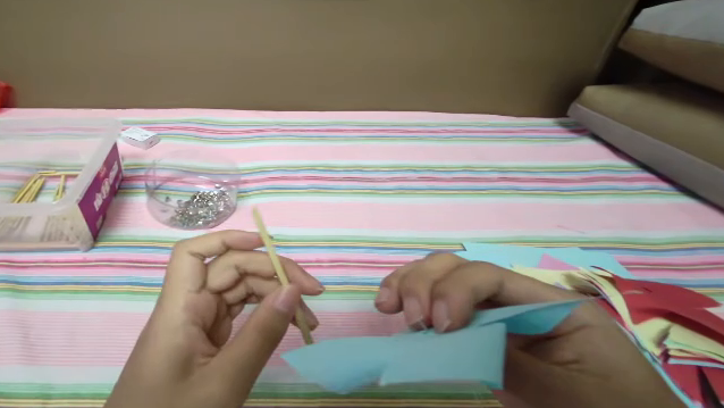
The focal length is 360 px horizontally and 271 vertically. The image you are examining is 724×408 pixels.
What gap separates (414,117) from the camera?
734mm

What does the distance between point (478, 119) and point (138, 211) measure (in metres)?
0.664

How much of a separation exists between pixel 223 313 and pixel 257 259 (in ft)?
0.148

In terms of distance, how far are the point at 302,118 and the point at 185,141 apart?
22.7 cm

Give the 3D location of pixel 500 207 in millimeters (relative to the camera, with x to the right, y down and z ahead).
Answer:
(169, -2, 566)

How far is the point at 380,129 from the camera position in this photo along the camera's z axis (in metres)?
0.681

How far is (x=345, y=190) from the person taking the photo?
52.7 cm

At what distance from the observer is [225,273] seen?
0.195 metres

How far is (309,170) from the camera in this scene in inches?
21.46

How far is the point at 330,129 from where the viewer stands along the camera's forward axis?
64.6cm

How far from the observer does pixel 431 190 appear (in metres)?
0.565

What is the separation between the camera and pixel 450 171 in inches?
24.32

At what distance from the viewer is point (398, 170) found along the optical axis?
592mm

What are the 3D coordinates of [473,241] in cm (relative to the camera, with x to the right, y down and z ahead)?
(11.9, 5.2, 51.0)

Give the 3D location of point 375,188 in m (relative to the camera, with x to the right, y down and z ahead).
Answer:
(0.018, -0.030, 0.545)
